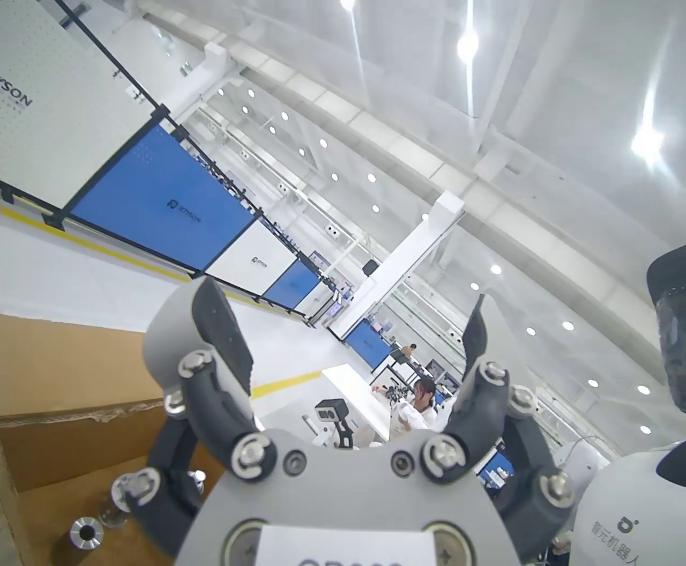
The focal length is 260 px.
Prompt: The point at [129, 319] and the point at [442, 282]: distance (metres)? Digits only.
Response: 7.12

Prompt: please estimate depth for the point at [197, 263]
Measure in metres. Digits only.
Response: 3.01

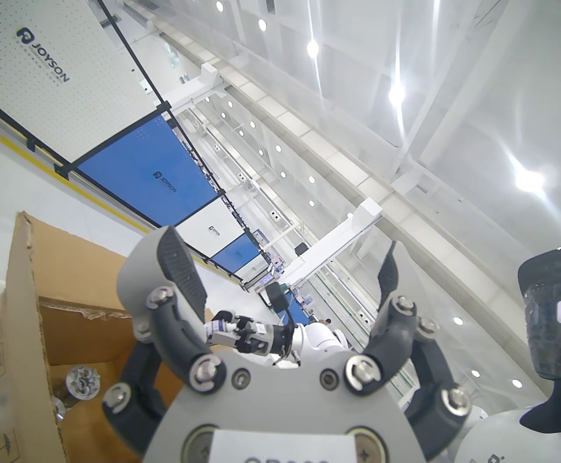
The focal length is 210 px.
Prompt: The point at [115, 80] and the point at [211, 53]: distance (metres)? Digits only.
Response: 8.15

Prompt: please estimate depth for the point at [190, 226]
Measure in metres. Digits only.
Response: 3.42

